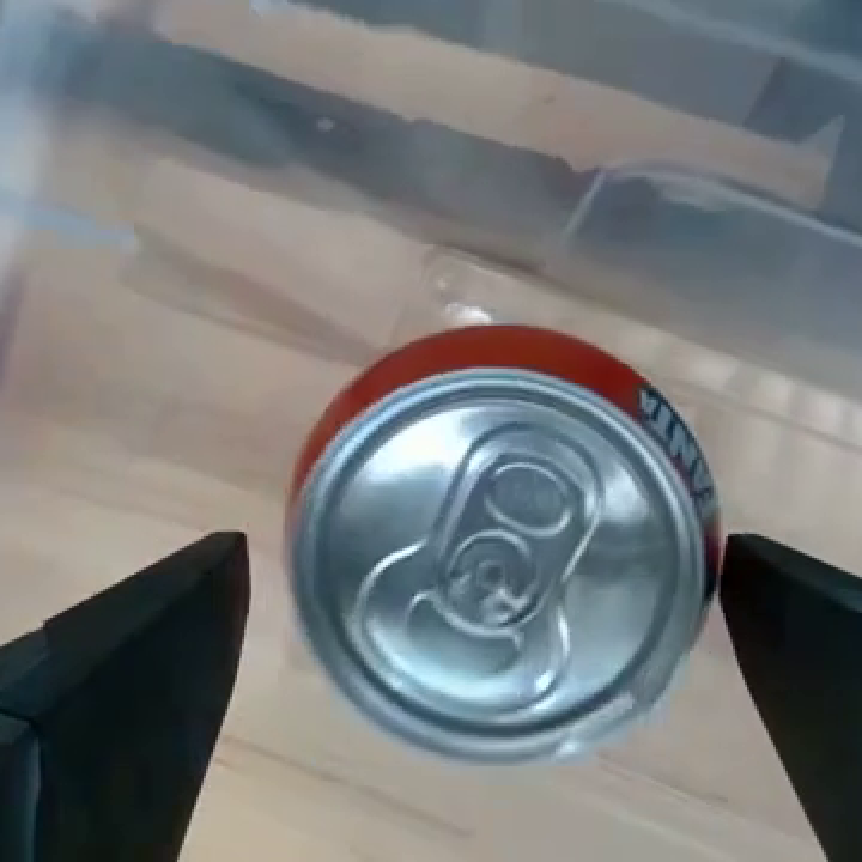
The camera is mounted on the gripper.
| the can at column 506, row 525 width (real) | 5.5 cm |
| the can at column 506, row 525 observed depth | 9.8 cm |
